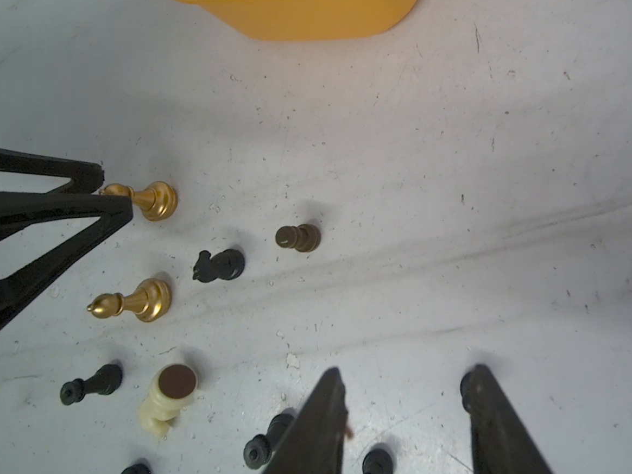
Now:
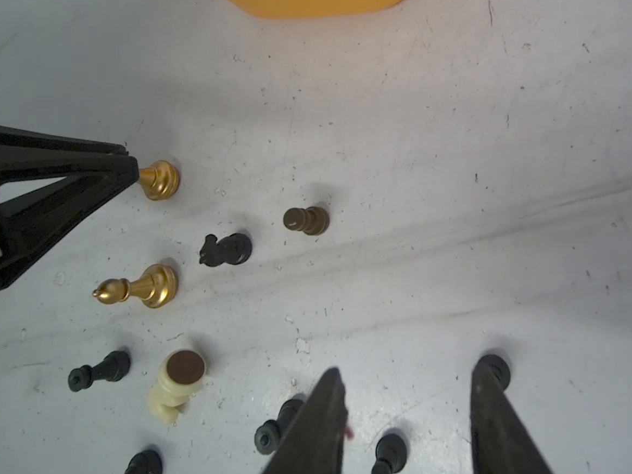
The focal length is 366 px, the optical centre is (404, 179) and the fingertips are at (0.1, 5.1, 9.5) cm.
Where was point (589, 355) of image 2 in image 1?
[569, 372]
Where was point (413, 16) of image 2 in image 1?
[404, 41]
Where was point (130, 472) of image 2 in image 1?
out of view
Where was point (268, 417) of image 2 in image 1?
[258, 431]
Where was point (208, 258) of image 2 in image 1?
[201, 274]
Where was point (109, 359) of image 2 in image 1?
[102, 372]
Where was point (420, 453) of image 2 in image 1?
[406, 467]
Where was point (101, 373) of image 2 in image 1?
[93, 386]
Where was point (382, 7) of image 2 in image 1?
[374, 32]
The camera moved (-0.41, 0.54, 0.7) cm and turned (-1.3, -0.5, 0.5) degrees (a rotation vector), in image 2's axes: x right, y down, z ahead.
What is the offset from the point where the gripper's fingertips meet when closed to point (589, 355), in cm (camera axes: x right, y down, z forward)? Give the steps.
In image 1: (569, 372)
Lens distortion: small
Without the rotation = (569, 372) rotated by (1.3, 0.5, -0.5) degrees = (573, 361)
Shift in x = 573 − 589 = -16 px
Pixels from centre = 573 − 404 = 169 px
Depth = (focal length × move right − pixels from centre × move ahead) / shift = (366 × (-0.41) − 169 × 0.7) / (-16) = (-150.06 − 118.3) / (-16) = -268.36 / (-16) = 16.8 cm
Right of the camera ≈ 8.6 cm
Down from the camera ≈ 7.5 cm
From the fingertips = (right, down, depth) − fingertips = (8.6, 7.5, 16.8) − (0.1, 5.1, 9.5) = (8.5, 2.4, 7.3) cm
If I closed now, would that point be between the fingertips? no
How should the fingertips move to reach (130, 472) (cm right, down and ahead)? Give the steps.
In image 1: out of view, so can't triangulate
Depth ≈ 20.7 cm
Right of the camera ≈ -15.5 cm
Down from the camera ≈ 15.5 cm
From the fingertips = (right, down, depth) − fingertips = (-15.5, 15.5, 20.7) − (0.1, 5.1, 9.5) = (-15.6, 10.4, 11.2) cm
If I closed now, would that point be between the fingertips? no
